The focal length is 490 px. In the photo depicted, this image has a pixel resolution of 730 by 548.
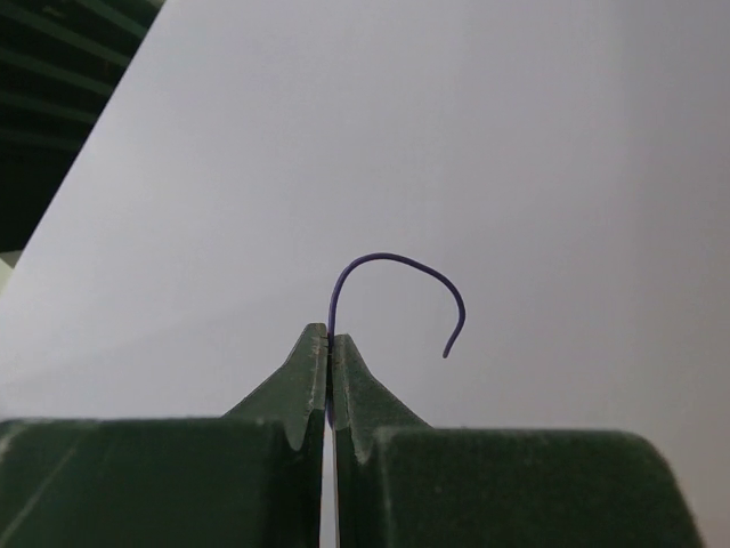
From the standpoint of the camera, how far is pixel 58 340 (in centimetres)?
58.8

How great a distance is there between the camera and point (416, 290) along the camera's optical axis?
53.2 cm

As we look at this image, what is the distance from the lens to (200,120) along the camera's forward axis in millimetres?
535

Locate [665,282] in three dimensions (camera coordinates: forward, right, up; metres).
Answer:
(0.502, 0.296, -0.009)

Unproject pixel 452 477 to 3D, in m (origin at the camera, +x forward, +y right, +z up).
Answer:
(0.033, 0.006, -0.013)

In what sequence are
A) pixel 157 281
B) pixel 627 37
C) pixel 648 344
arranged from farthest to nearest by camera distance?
1. pixel 157 281
2. pixel 648 344
3. pixel 627 37

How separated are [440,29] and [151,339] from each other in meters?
0.47

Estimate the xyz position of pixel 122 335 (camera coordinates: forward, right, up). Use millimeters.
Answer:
(578, -295, -74)

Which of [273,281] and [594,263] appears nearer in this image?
[594,263]

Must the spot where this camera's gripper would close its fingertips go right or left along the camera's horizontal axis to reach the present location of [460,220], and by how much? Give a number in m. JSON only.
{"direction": "right", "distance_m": 0.108}

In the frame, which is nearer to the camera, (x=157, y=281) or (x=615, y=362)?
(x=615, y=362)

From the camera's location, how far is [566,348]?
1.715ft

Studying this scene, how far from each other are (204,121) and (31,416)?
44.2cm

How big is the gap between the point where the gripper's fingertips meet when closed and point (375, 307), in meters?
0.39

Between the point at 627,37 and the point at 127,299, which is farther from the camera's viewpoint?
the point at 127,299

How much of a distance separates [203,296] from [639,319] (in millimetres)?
466

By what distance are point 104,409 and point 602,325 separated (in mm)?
586

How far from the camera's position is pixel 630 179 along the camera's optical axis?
0.49 m

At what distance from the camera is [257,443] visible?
0.04 metres

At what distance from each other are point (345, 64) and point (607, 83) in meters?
0.26

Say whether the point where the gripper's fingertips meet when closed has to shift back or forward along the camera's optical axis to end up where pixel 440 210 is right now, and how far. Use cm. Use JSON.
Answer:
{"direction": "forward", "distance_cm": 36.9}

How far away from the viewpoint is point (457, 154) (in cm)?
50.8

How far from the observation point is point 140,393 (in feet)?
1.92

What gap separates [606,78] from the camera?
1.580 feet

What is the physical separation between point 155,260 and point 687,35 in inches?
23.00

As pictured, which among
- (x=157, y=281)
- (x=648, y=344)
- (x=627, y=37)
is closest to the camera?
(x=627, y=37)

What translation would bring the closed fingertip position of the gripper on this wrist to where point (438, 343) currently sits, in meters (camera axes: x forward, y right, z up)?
(0.388, 0.089, -0.054)
